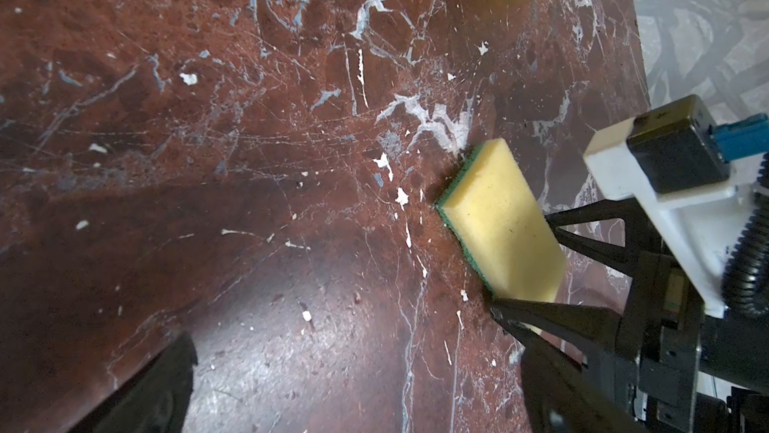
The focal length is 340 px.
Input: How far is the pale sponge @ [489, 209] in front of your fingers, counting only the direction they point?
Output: 12.1cm
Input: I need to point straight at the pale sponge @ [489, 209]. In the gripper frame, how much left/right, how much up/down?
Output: right: 8.8cm; down: 3.1cm
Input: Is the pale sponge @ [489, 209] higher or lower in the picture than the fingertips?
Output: higher
